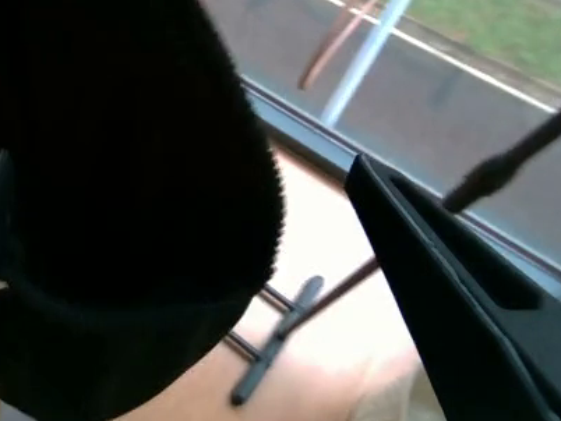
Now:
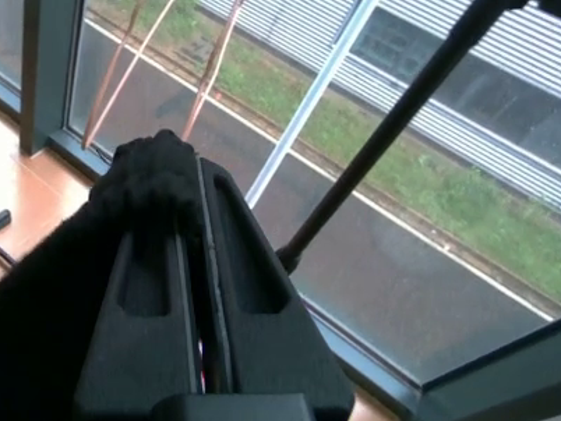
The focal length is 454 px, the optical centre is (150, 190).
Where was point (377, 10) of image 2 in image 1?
out of view
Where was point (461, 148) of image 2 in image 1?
out of view
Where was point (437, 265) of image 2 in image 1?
out of view
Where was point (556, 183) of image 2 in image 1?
out of view
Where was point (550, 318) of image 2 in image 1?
out of view
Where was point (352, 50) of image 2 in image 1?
out of view
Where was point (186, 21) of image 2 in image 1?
out of view
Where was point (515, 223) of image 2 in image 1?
out of view
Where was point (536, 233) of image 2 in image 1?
out of view
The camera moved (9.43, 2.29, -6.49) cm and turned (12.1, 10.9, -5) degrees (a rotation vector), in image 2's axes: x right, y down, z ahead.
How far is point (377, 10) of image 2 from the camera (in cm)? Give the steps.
In image 1: out of view, so can't triangulate
Depth by eye ≈ 87.4 cm
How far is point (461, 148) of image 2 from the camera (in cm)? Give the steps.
In image 1: out of view, so can't triangulate
Depth by eye ≈ 90.5 cm
